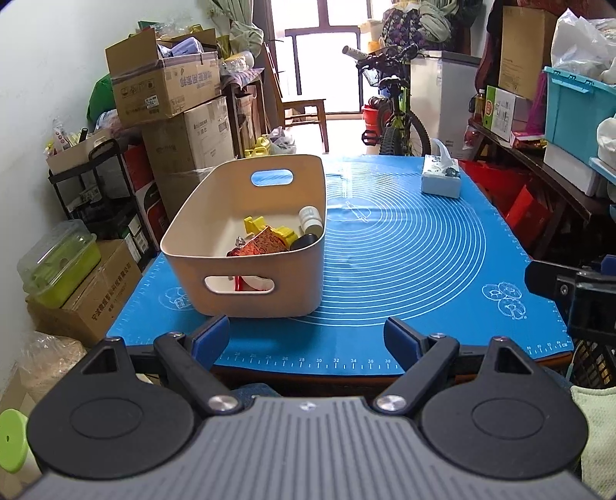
In the real scene, the point at (475,268) and the point at (389,357) are separated by 21.7 cm, point to point.
From the viewpoint of this photo, the point at (311,361) is 30.2 cm away.
Comparing how far the point at (359,439) and the point at (366,23) are from the camera, the nearer is the point at (359,439).
From where the picture was taken, the point at (246,379) is about 30.1 cm away.
Measured from the camera, the point at (475,268) is 39.4 cm away.
Relative to the camera, the point at (389,357) sits at a depth of 29.7 cm.
